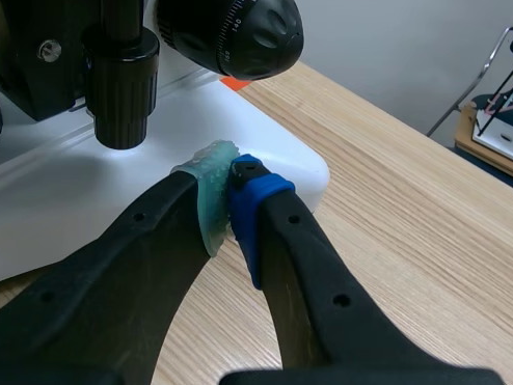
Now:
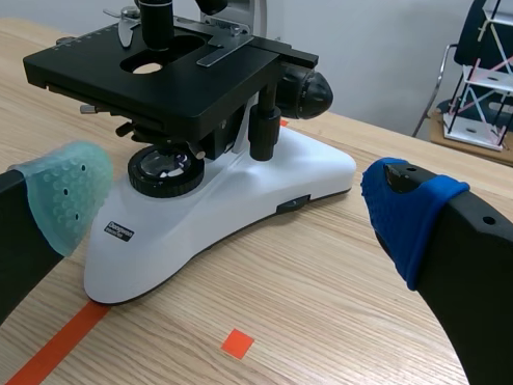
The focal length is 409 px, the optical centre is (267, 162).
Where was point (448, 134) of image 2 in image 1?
[477, 136]
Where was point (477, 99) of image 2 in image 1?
out of view
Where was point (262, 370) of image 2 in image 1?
out of view
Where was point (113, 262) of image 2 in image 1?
out of view
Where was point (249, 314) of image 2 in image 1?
out of view
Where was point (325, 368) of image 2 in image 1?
out of view
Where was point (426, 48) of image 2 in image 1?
[479, 26]
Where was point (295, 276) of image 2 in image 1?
hidden
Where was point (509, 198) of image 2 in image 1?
out of view
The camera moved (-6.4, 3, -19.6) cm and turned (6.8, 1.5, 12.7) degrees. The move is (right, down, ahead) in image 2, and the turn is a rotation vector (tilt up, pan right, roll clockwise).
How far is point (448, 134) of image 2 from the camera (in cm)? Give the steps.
In image 1: (477, 136)
Lens distortion: small
With the camera's turn undone = (477, 136) rotated by (-6.8, -1.5, -12.7) degrees = (457, 141)
Disparity in x = 457 − 448 = 9 px, too small to triangulate
Depth by eye ≈ 116.0 cm
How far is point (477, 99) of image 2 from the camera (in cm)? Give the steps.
In image 1: out of view, so can't triangulate
Depth by eye ≈ 114.0 cm
